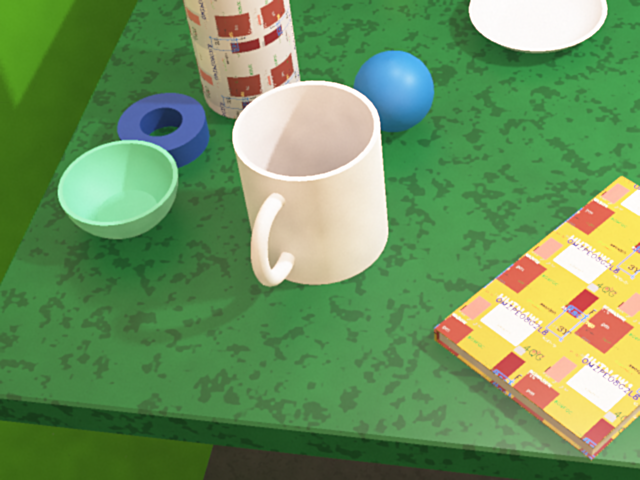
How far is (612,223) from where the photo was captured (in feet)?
2.46

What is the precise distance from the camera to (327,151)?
0.79 m

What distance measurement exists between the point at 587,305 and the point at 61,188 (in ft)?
1.17

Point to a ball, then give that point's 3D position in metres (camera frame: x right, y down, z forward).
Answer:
[396, 89], at (0.053, -0.104, 0.808)

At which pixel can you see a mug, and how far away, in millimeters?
[317, 209], 707 millimeters

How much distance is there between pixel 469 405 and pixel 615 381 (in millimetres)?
85

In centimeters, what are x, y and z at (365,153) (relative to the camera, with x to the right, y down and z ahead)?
(2.7, -5.2, 69.9)

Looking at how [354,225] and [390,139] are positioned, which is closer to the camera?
[354,225]

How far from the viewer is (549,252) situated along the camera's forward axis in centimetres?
74.0

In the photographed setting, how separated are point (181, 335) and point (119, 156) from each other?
0.514 ft

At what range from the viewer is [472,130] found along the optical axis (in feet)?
2.77

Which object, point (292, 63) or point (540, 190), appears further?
point (292, 63)

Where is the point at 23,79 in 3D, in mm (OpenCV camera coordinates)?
(-268, -145, 1054)

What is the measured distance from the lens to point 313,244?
0.73 m

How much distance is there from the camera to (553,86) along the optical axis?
867mm

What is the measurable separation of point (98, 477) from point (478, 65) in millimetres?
684

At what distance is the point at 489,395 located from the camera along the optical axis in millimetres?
687

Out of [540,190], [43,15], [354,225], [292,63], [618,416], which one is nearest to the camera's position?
[618,416]

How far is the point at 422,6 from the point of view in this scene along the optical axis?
94.9 centimetres
